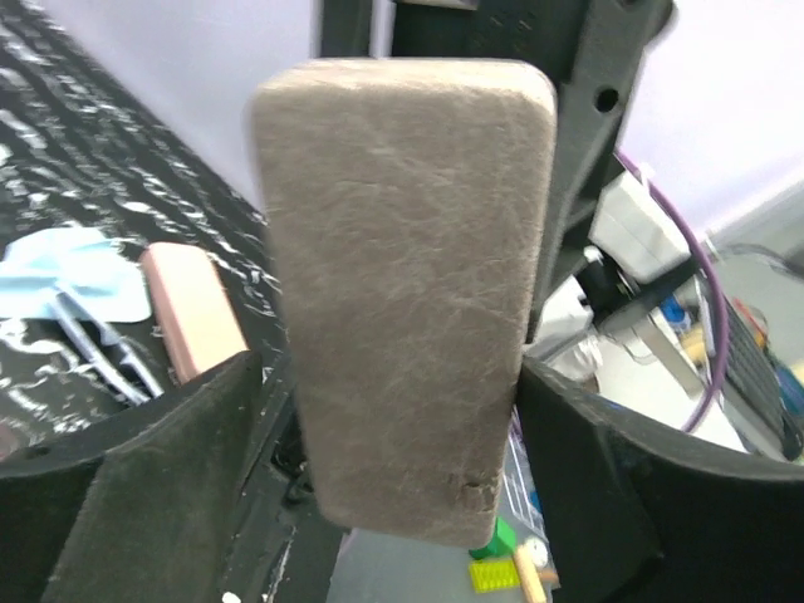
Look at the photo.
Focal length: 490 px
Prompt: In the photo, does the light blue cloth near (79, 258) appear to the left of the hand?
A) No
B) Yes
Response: B) Yes

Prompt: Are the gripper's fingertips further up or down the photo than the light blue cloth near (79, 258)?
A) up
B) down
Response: B) down

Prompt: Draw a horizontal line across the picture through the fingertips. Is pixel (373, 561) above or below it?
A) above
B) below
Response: B) below

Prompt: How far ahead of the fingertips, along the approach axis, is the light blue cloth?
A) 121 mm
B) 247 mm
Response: B) 247 mm

